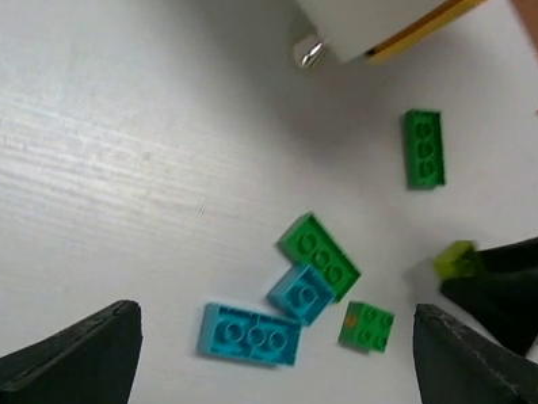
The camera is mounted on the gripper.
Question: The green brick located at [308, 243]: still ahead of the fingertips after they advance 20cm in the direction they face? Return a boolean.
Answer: False

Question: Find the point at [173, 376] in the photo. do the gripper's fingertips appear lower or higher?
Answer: Higher.

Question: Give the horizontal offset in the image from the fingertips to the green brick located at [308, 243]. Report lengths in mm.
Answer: Right: 15mm.

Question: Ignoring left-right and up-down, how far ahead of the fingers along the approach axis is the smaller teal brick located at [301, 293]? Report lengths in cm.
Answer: About 13.6cm.

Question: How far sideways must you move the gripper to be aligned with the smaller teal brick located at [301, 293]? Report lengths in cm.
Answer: Right: 1.0cm.

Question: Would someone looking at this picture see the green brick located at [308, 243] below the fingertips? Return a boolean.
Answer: False.

